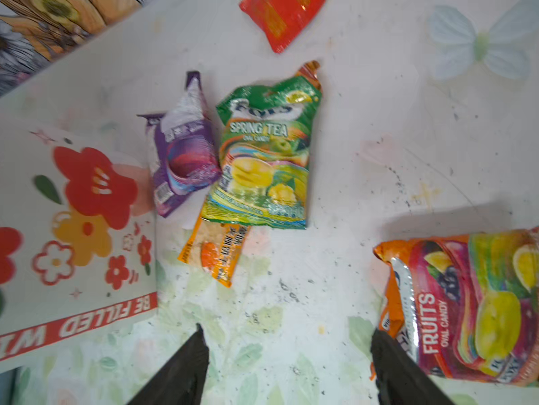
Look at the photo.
Exchanging the orange-red fruit packet at pixel (282, 17) with the purple grape pouch, does the purple grape pouch travel toward the image's right or left side?
right

If the wrist turned the camera away from the purple grape pouch, would it be turning right or left?
right

